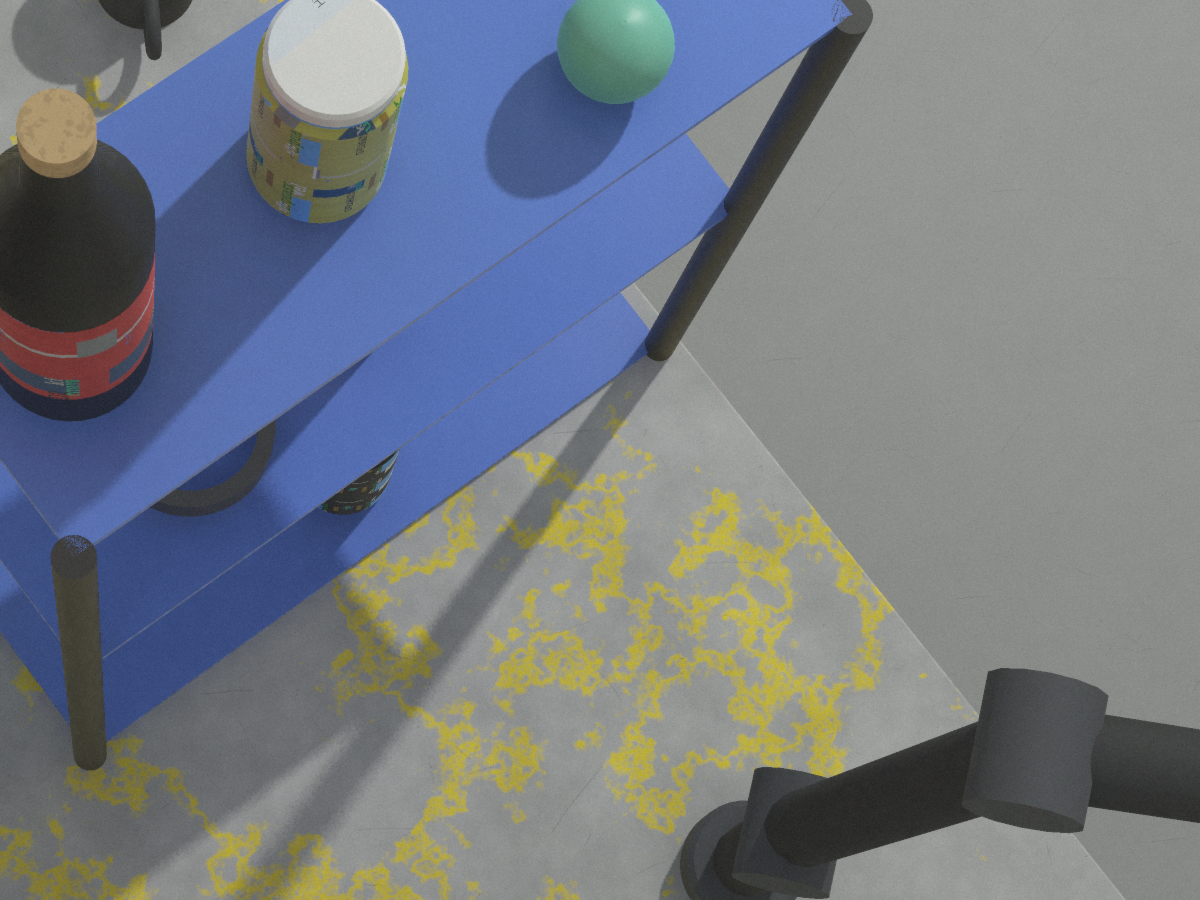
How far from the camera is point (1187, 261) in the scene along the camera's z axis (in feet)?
9.57

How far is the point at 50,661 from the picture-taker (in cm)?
206.5

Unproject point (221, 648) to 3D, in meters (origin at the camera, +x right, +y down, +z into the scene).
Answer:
(-0.246, 0.129, 2.083)

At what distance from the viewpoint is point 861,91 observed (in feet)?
9.55

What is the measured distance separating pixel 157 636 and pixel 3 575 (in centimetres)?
10.7

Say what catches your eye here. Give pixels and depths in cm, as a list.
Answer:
- bottle (73, 264): 129.1 cm
- ball (615, 48): 151.5 cm

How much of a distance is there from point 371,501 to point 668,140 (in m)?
0.59

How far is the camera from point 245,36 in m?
1.55

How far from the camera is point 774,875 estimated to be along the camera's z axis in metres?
1.90

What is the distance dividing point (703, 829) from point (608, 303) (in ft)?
1.20

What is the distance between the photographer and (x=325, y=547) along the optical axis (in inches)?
83.01

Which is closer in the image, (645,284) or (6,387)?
(6,387)

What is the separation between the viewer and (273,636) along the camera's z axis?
2096mm

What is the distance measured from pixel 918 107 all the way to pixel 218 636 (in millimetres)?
1081

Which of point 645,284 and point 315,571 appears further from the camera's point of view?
point 645,284

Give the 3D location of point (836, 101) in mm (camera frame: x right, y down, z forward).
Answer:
(215, -316, 2906)

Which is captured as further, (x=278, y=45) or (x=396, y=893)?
(x=396, y=893)

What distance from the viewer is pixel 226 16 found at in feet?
7.20
